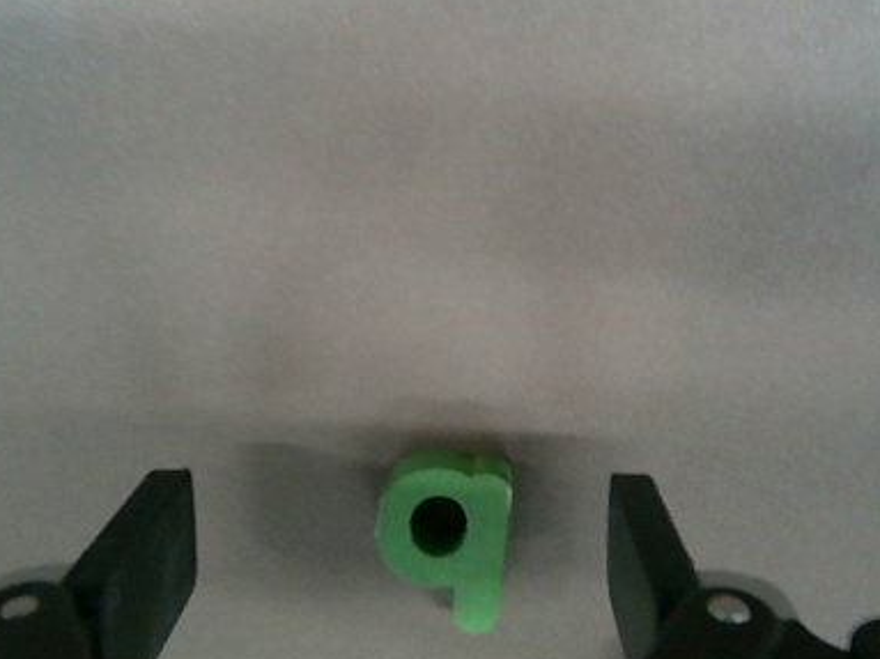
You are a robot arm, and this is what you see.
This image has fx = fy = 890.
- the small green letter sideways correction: right 8 mm
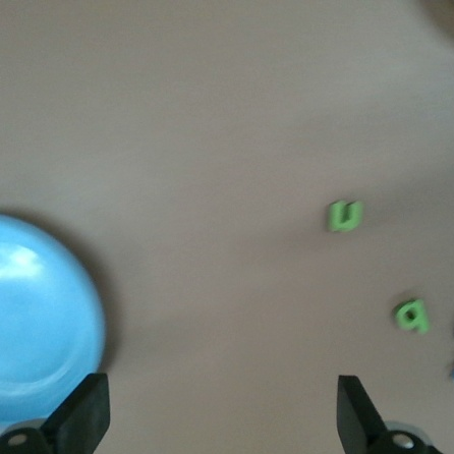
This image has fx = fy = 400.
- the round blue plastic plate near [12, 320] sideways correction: left 205 mm
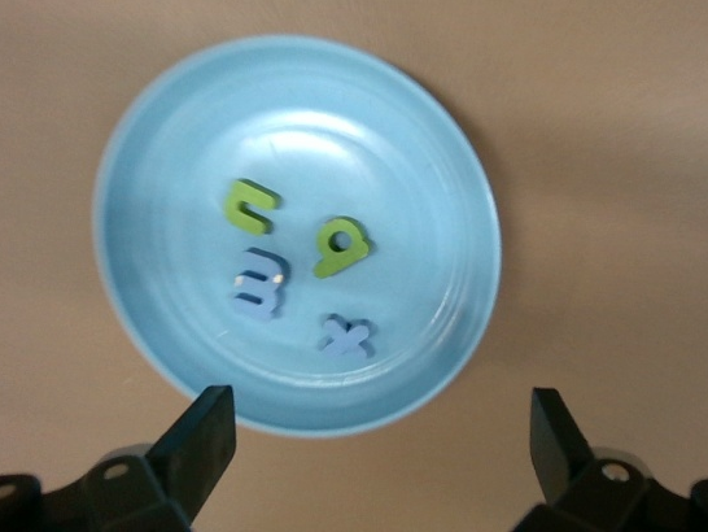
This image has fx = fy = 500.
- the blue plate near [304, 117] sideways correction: left 43 mm
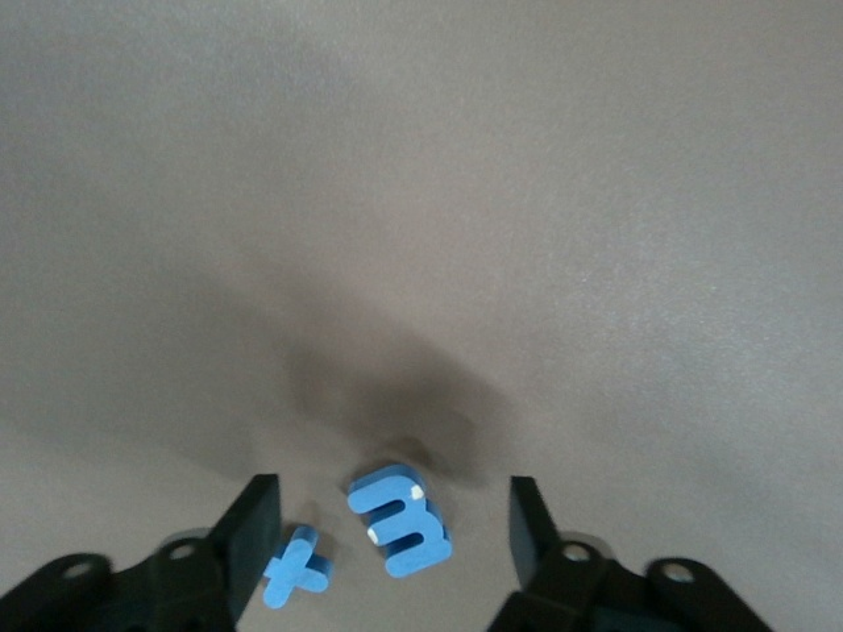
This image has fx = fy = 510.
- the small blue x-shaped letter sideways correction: left 32 mm
